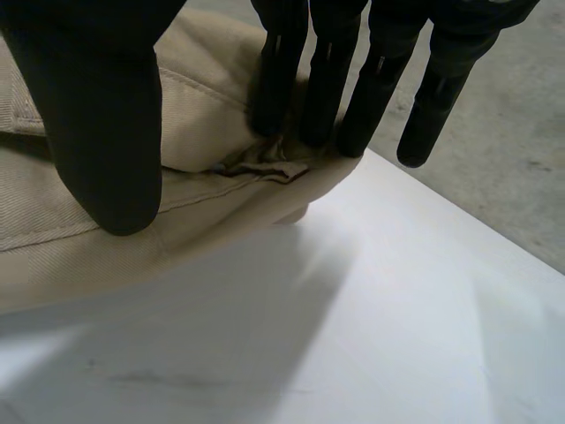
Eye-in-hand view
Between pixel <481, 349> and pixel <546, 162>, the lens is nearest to pixel <481, 349>.
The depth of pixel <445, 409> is eighteen centimetres.
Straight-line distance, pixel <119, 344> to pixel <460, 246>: thirty-seven centimetres.
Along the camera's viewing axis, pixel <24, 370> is eleven centimetres out.
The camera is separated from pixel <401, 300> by twenty-four centimetres.
